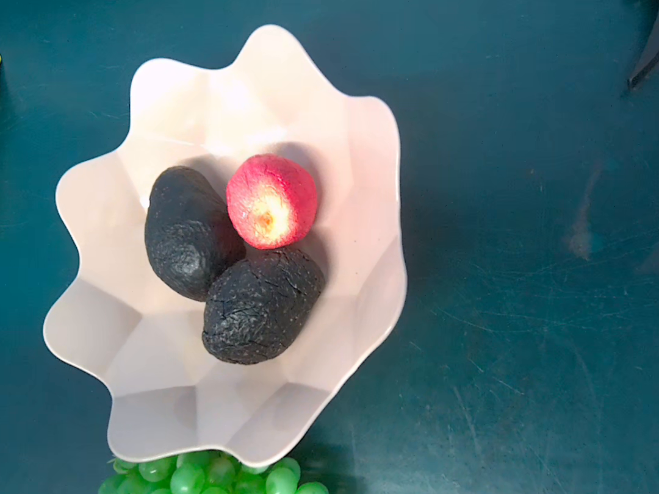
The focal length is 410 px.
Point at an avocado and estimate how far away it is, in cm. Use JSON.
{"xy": [195, 246], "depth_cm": 25.7}
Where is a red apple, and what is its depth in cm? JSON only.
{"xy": [272, 197], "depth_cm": 24.4}
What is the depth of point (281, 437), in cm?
21.4
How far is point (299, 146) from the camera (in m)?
0.284
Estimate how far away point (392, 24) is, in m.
0.304
